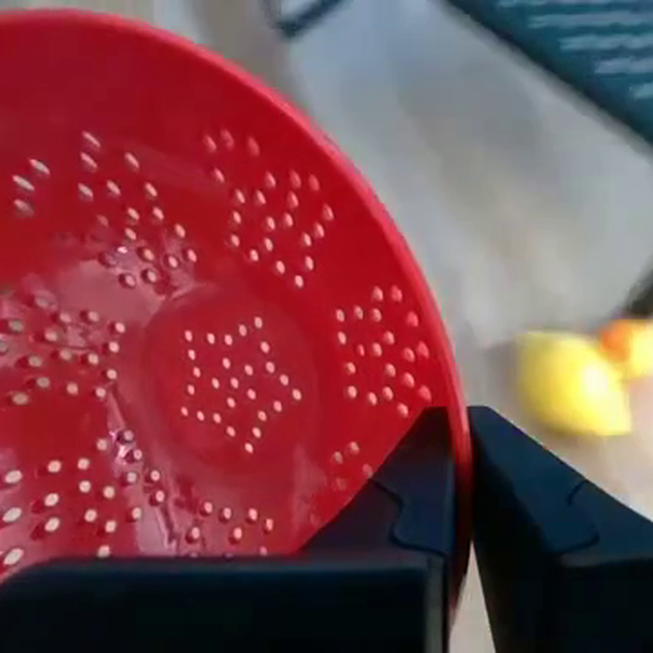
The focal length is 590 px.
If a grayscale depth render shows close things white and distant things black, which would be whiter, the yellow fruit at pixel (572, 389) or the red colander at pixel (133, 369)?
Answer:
the red colander
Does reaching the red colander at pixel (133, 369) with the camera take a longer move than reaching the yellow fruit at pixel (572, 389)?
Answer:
no
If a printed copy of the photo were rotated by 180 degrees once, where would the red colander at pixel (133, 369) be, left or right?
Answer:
right
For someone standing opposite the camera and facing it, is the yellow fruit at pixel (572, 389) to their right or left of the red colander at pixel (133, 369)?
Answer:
left
